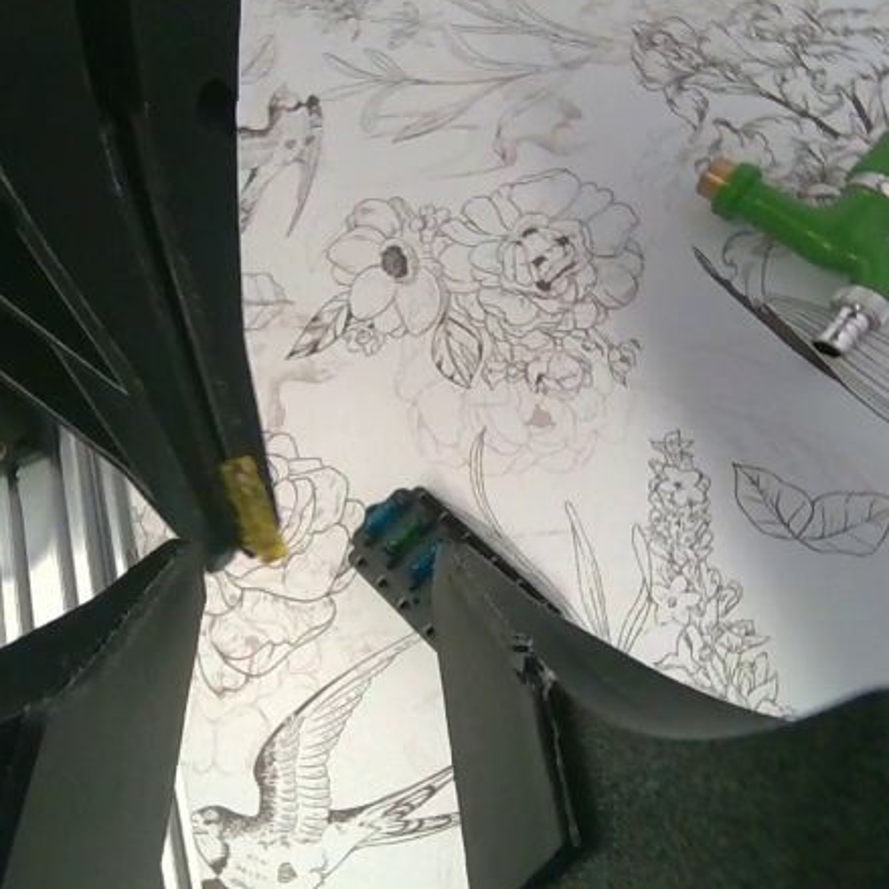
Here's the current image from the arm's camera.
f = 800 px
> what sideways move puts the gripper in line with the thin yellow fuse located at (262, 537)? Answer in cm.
Left by 0.7 centimetres.
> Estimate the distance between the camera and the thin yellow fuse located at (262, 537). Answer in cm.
About 14.7 centimetres.
